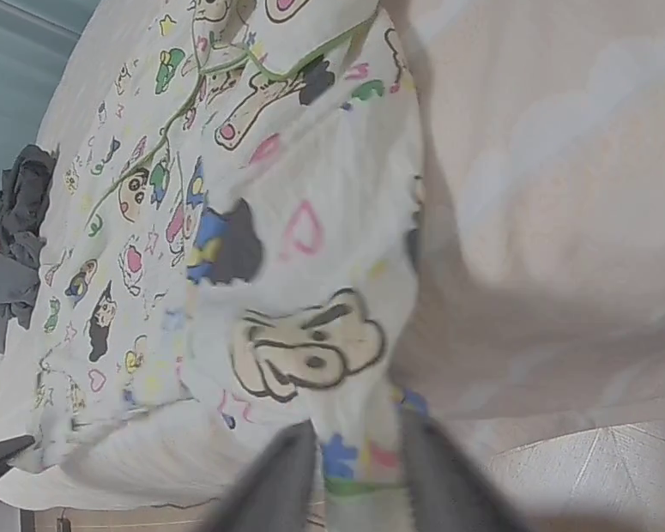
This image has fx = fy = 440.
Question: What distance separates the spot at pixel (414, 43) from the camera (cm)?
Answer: 16.4 cm

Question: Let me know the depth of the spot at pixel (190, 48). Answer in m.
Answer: 0.349 m

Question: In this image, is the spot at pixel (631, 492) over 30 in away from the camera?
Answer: No

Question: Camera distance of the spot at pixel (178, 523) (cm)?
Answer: 112.4 cm

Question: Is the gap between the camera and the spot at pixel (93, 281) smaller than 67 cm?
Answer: Yes

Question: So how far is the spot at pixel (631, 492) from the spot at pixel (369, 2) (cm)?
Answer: 54.6 cm

